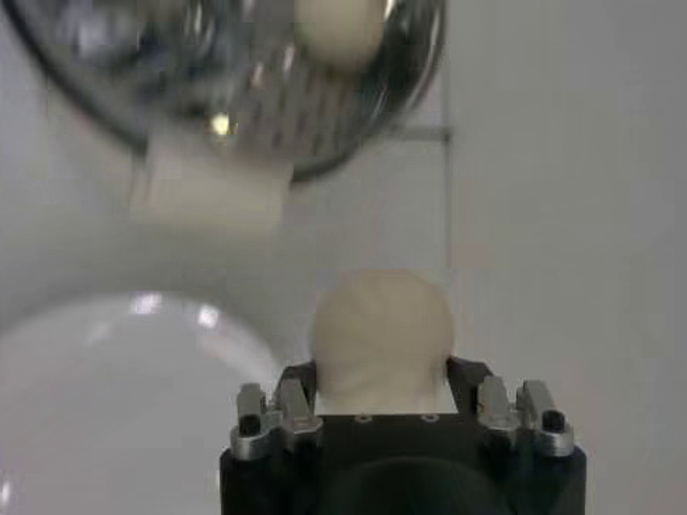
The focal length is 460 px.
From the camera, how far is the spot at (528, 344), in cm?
50 centimeters

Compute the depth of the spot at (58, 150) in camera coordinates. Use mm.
416 millimeters

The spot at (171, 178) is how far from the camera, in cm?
27 centimeters

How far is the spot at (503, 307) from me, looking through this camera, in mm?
534 millimeters

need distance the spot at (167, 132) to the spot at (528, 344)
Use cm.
42 centimeters

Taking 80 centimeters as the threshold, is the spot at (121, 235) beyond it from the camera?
no

